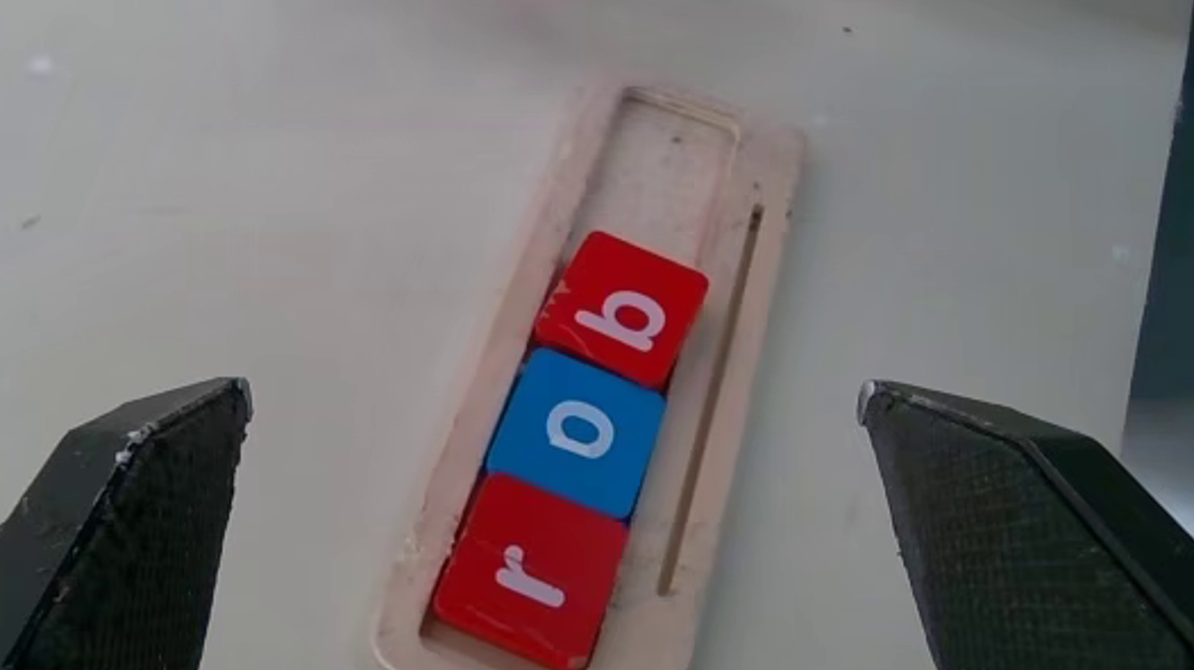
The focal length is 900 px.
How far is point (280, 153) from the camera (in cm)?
22.5
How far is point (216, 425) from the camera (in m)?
0.091
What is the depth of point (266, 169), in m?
0.223
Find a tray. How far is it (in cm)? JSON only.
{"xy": [713, 173], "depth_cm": 23.3}
